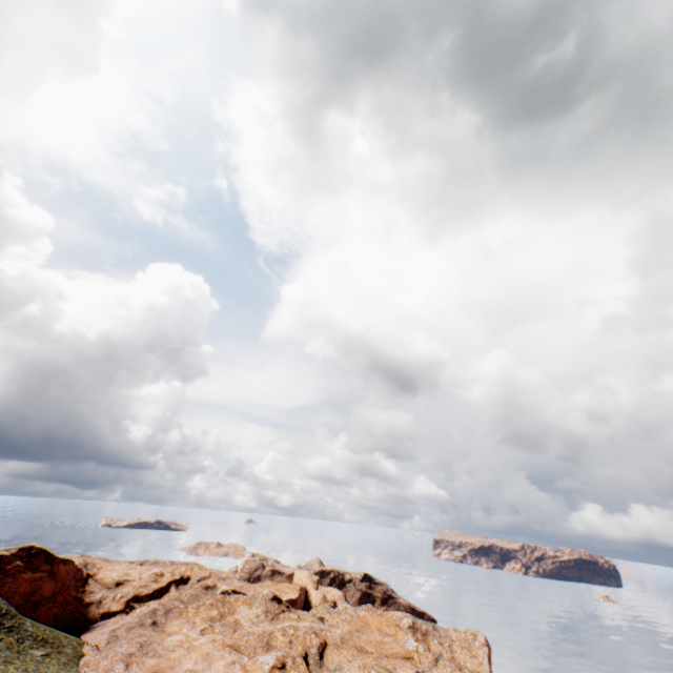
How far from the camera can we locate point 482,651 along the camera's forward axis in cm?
5559

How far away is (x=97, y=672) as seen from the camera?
28125 mm

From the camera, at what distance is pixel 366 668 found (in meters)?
33.8

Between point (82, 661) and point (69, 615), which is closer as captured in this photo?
point (82, 661)

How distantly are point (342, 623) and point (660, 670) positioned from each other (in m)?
83.9

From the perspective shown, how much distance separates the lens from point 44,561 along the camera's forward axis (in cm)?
4412

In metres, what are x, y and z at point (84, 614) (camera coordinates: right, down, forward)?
(-34.73, 38.36, 46.41)

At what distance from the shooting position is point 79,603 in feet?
154

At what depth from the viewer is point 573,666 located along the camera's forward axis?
237 ft

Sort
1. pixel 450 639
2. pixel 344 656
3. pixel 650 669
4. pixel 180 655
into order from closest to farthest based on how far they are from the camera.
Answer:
pixel 180 655
pixel 344 656
pixel 450 639
pixel 650 669

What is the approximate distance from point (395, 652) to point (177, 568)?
50726 mm

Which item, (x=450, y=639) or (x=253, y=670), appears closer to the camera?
(x=253, y=670)

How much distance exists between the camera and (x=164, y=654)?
3275cm

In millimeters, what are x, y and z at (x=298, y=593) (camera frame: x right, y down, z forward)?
(-8006, 53628, 70188)

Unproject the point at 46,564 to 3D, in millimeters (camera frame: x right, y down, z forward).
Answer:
(-38070, 29917, 44219)

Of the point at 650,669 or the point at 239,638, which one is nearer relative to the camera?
the point at 239,638

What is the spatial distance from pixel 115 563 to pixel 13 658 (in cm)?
5481

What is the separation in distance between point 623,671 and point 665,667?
50.3 feet

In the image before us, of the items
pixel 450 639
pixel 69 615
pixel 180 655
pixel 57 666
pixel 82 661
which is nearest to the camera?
pixel 57 666

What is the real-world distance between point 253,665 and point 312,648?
7.69 m

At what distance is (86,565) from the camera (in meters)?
61.6

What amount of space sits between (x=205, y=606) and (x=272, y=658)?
21.9 m

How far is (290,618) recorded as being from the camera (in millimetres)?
50750
